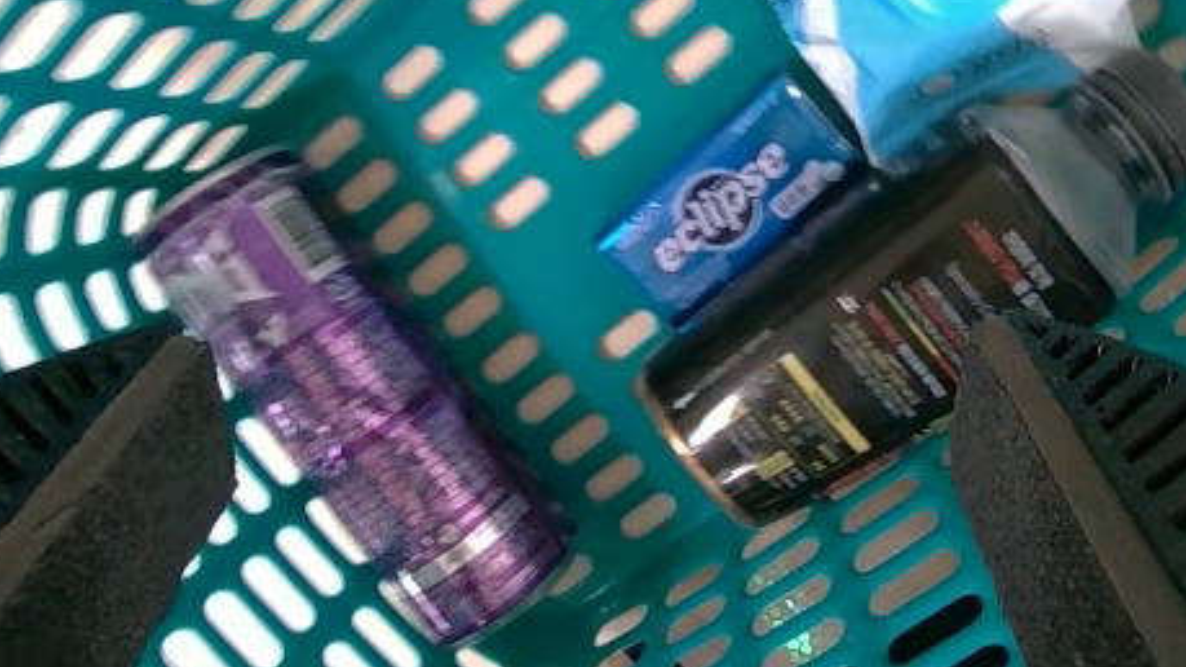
**Not the pixel distance, the real one: how far is the bottle seen at 825,365 from the small blue box seen at 768,169?**
6.3 centimetres

**What size is the purple cylindrical metal can seen at 337,370 along its longest edge?**
14.8 centimetres

**Give your best guess for how wide the purple cylindrical metal can seen at 337,370 is.**
4.9 centimetres

**Guess how far the purple cylindrical metal can seen at 337,370 is from the lens.**
28.2 centimetres

